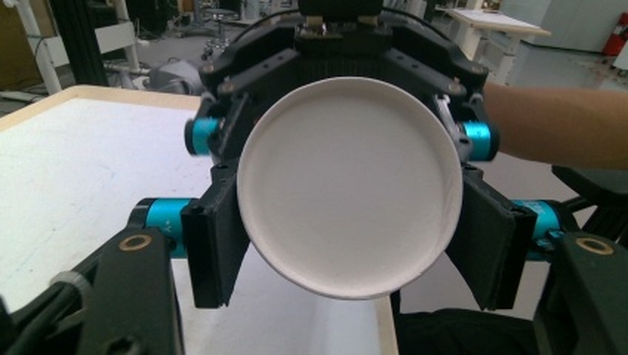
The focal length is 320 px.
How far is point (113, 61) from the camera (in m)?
2.366
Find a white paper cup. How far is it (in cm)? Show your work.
Pixel: (350, 175)
Edge pixels: (237, 187), (461, 187)
Size in pixels = 461 - 237 = 224 px
Actual size ~ 5.3 cm
Depth = focal length * actual size / size in pixels = 320 * 5.3 / 224 = 7.6 cm
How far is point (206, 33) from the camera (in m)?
3.476
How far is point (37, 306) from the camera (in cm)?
5.7
